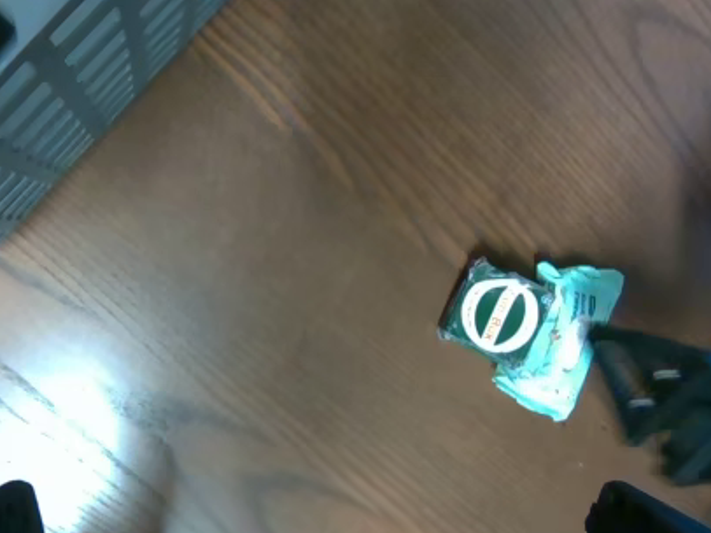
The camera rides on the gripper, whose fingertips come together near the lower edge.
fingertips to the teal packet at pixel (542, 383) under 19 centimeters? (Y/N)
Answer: N
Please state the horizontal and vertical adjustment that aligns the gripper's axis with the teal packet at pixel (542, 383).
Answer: right: 17.3 centimeters, then down: 16.0 centimeters
